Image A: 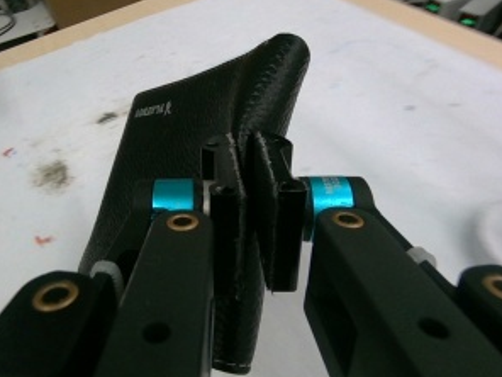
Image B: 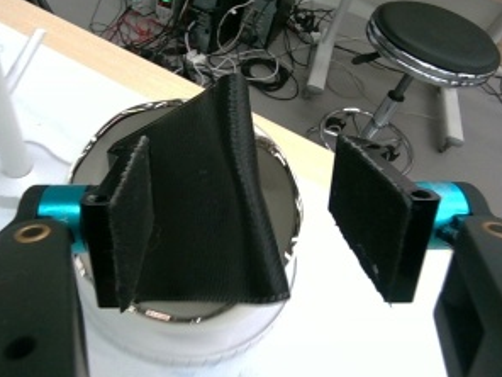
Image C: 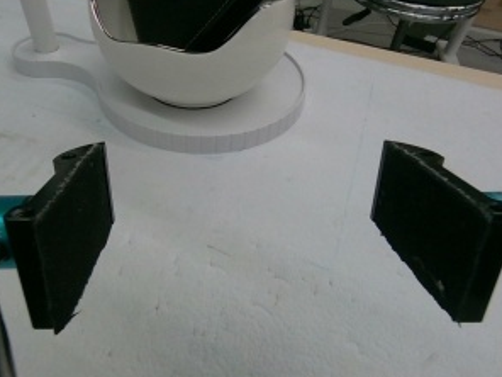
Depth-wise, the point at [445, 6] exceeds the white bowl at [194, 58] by 694mm.
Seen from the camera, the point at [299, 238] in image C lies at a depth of 209mm.
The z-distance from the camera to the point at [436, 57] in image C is 1809mm.
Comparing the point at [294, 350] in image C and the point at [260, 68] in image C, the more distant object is the point at [260, 68] in image C.
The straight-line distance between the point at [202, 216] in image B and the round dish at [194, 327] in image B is 58mm.
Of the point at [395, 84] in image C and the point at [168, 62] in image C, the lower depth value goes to the point at [168, 62] in image C.
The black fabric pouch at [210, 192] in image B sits 160mm from the camera.
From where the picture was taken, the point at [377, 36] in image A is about 354mm away.
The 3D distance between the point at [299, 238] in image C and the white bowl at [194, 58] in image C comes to 117mm.
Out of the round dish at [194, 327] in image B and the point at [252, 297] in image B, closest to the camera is the point at [252, 297] in image B.
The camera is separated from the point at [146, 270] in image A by 61mm.
